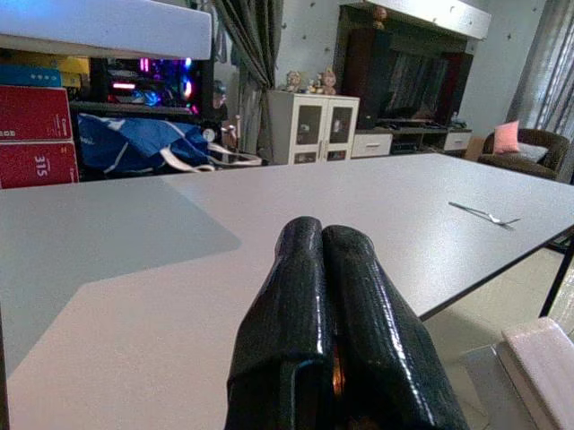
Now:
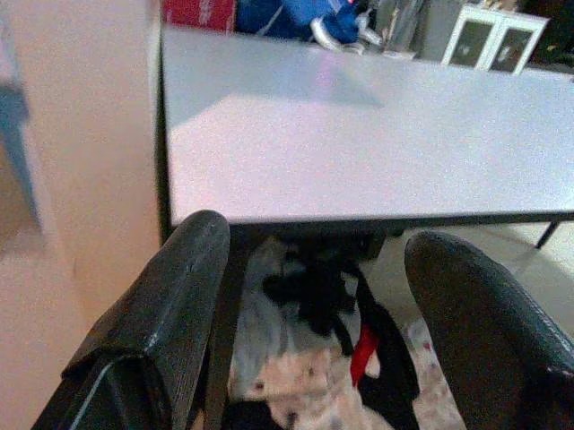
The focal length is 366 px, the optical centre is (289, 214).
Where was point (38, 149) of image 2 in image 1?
out of view
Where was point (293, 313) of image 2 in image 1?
out of view
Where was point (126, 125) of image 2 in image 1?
out of view
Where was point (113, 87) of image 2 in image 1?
out of view
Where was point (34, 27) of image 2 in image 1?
out of view
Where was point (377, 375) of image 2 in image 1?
out of view
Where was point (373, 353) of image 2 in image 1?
out of view
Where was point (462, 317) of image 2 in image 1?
on the gripper
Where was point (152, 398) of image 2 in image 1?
on the gripper
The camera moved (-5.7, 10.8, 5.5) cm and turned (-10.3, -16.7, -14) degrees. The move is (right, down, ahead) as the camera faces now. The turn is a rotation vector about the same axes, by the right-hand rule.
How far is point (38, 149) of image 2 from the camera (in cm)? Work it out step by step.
Same point in image 1: out of view, so can't triangulate
Depth: about 28.8 cm
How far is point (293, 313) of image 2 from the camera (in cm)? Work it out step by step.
Same point in image 1: out of view, so can't triangulate
Depth: about 75.7 cm
